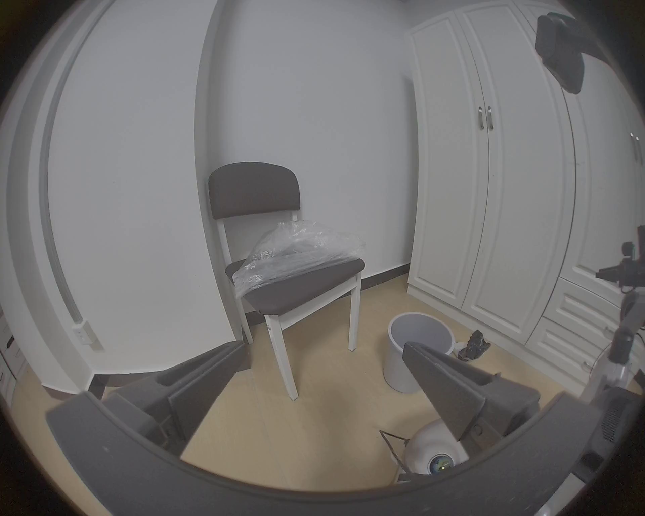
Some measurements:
distance camera the spot at [193, 320]
A rough figure will do.
Answer: Looks like 0.49 meters.
distance camera the spot at [420, 154]
A rough figure will do.
Answer: Looks like 0.81 meters.
distance camera the spot at [297, 151]
A rough figure will do.
Answer: Looks like 0.74 meters.
distance camera the spot at [202, 275]
A rough figure will do.
Answer: Looks like 0.47 meters.
